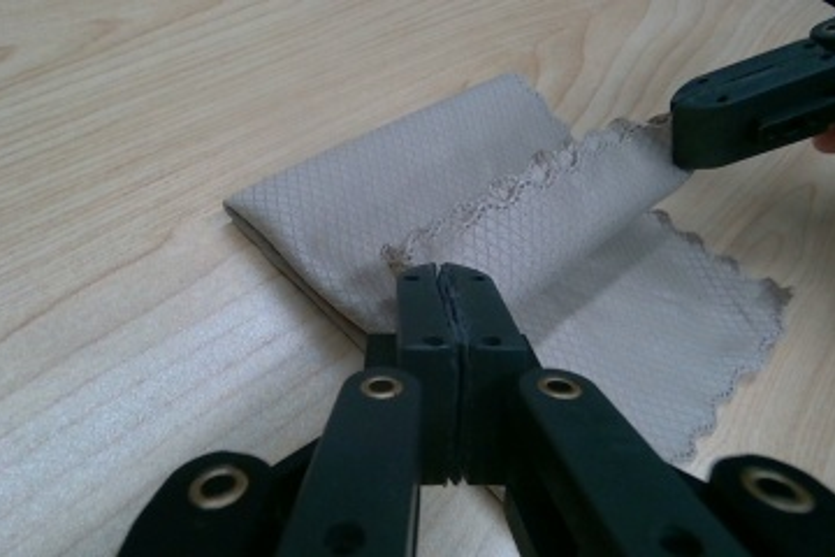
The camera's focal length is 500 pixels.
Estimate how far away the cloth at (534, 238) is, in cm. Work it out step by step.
Real span ~ 15.8 cm
Edge pixels: (321, 156), (777, 333)
Span in the image = sqrt((777 - 321)**2 + (333 - 156)**2) = 489 px
Distance = focal length * real span / span in the image = 500 * 15.8 / 489 = 16.2 cm
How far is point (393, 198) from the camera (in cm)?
14.3
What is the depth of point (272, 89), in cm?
18.1
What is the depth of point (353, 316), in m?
0.119
